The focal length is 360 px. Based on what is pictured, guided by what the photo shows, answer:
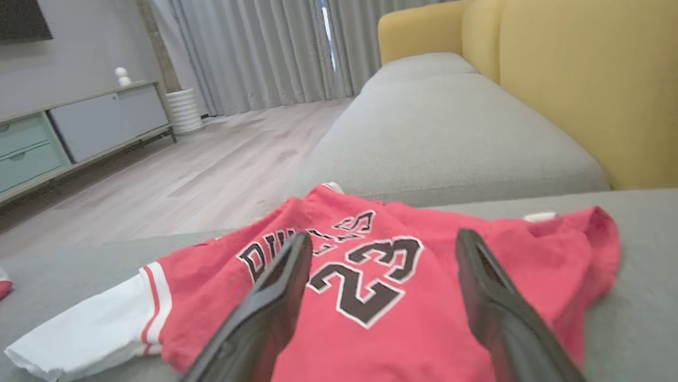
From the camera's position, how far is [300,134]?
252.5cm

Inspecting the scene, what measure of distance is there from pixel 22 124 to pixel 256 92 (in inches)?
84.25

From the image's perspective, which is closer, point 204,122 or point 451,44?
point 451,44

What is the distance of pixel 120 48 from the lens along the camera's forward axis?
3.058 metres

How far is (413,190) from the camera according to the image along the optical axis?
1.837 feet

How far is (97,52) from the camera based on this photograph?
2.852 meters

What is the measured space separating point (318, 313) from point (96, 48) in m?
3.329

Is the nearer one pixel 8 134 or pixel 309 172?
pixel 309 172

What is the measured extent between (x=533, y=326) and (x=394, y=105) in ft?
3.228

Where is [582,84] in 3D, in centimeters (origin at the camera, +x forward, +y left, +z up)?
(63.4, -45.9, 20.2)

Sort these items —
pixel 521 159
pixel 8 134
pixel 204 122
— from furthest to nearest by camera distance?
pixel 204 122, pixel 8 134, pixel 521 159

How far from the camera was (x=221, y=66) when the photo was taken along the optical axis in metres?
3.810

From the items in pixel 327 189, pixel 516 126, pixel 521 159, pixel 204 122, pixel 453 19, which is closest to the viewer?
pixel 327 189

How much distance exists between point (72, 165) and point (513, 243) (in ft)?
8.342

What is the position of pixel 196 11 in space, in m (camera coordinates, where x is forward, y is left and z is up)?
(3.655, 1.350, 1.714)

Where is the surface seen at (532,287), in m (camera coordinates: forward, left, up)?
(0.222, -0.130, -0.064)

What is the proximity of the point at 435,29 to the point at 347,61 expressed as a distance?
3.991 feet

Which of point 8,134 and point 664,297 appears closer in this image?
point 664,297

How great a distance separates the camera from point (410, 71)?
1.738 metres

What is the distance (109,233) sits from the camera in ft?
5.059

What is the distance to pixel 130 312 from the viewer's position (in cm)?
30.1

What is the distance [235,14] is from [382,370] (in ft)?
13.025

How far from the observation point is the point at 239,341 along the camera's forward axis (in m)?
0.074
